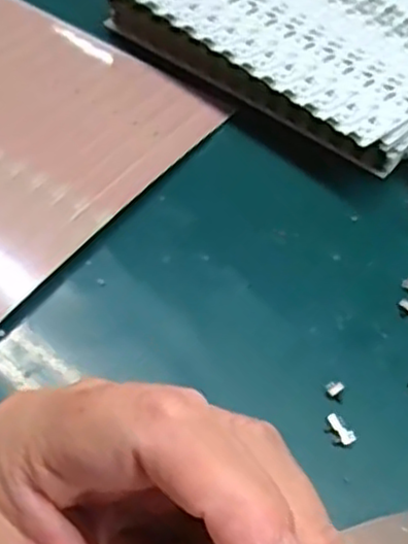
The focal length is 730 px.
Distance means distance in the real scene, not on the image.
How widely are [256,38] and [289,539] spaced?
436 mm

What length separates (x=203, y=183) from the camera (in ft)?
1.574

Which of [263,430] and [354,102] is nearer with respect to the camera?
[263,430]

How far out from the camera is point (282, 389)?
0.381 metres

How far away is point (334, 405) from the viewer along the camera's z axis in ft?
1.235

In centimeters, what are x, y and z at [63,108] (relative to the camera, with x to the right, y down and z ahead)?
(-9.2, -10.6, 51.2)

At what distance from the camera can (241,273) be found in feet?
1.433

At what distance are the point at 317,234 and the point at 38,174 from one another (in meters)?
0.176

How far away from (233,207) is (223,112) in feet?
0.283

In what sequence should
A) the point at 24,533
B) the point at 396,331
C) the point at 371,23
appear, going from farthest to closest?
the point at 371,23
the point at 396,331
the point at 24,533

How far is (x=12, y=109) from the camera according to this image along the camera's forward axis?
0.509 metres

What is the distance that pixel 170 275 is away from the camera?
43.3 centimetres

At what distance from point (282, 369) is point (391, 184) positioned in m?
0.164

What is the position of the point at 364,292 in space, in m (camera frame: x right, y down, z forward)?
(0.095, 0.012, 0.426)

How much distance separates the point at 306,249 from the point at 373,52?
16.3 cm

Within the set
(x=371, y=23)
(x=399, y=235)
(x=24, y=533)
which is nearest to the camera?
(x=24, y=533)

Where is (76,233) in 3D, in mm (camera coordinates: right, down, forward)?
(-75, -22, 446)

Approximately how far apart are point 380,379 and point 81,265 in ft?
0.600

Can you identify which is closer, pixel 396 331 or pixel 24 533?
pixel 24 533

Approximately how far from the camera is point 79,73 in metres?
0.538

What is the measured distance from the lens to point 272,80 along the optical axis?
478 millimetres

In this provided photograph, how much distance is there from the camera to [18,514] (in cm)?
15.5
